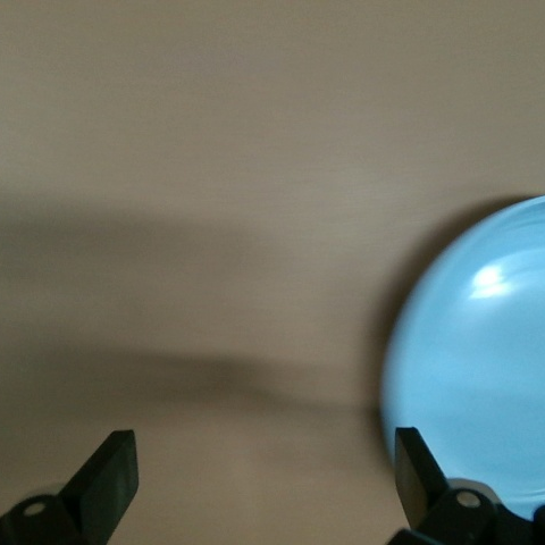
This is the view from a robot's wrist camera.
**Hey, is the blue plate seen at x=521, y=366 within 20 centimetres of your fingertips right now? True or false?**
true

